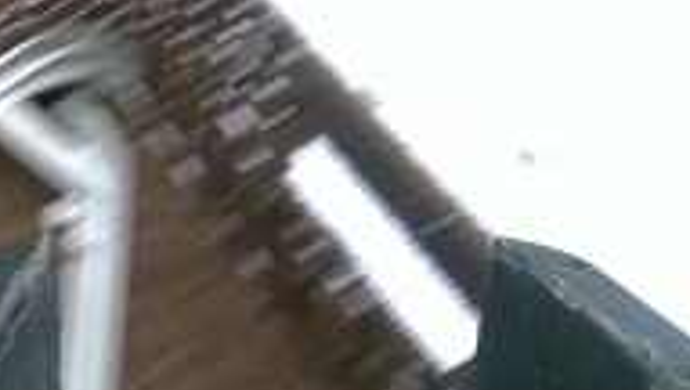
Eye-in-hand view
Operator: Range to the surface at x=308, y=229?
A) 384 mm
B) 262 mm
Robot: B)
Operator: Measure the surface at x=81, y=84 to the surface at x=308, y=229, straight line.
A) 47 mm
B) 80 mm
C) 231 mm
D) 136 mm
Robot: D)
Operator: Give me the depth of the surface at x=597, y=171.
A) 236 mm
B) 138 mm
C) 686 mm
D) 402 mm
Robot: D)
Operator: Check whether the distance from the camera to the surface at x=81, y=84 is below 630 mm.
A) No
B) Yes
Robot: B)
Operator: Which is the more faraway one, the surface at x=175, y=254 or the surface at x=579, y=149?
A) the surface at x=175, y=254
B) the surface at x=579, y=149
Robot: B)
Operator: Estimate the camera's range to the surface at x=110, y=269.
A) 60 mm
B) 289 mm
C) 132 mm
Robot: B)
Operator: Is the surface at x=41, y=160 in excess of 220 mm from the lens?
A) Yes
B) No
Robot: A)
